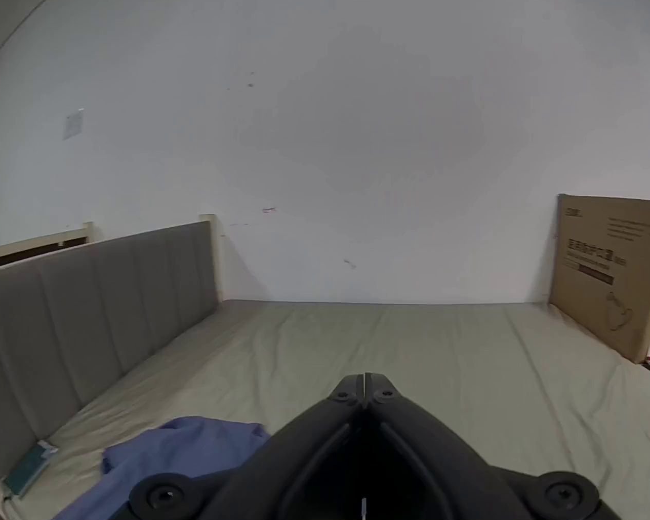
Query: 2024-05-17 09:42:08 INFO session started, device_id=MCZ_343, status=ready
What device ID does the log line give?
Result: The device ID in the log line is MCZ_343.
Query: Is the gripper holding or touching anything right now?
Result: Nothing that can be seen
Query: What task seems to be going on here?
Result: Possibly handling the blue fabric, but it's unclear
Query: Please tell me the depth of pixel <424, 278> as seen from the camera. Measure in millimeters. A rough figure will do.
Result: 1120 millimeters.
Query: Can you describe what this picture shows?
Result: A black gripper faces a bed with a pale sheet and a grey padded headboard, with crumpled blue fabric on the left and a cardboard box on the right against a white wall.
